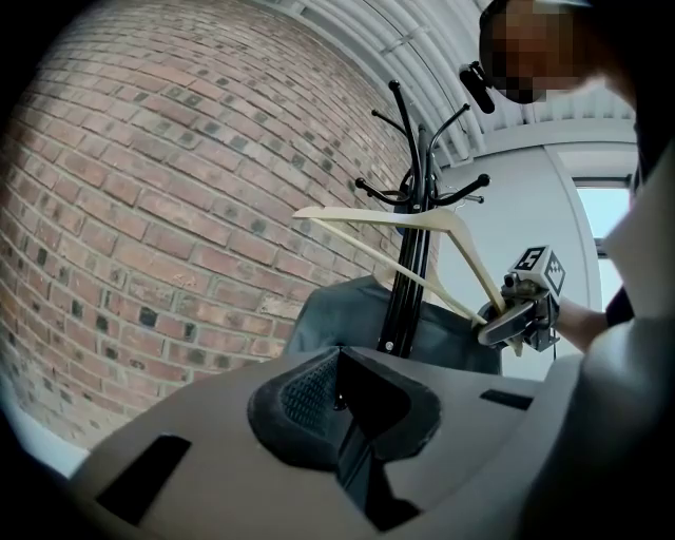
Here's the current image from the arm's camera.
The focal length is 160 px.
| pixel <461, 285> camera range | 96.2 cm. |
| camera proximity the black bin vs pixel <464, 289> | Not in this picture. |
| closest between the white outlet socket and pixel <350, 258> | No white outlet socket in view. |
